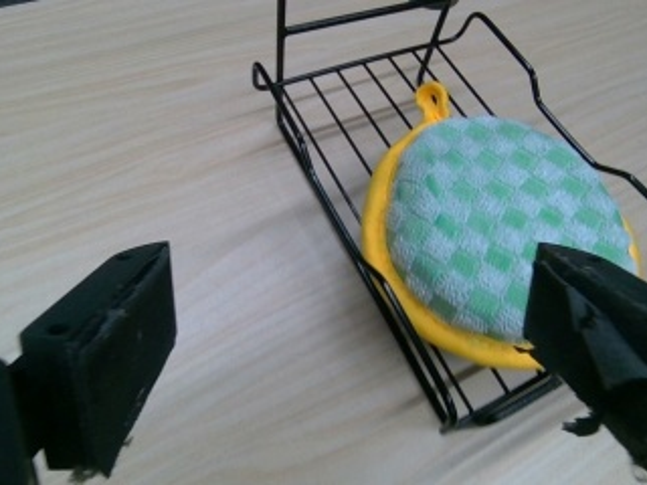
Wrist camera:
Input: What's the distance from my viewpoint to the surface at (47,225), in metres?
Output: I'd say 0.226 m.
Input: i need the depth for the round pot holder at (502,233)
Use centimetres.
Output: Maybe 17.8 cm.
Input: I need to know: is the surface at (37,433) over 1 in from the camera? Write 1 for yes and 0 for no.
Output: 1
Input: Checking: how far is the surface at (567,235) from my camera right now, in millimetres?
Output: Its depth is about 182 mm.
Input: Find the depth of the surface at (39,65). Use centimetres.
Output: The depth is 27.6 cm.
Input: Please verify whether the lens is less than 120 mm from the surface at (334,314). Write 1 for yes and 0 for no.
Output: 0
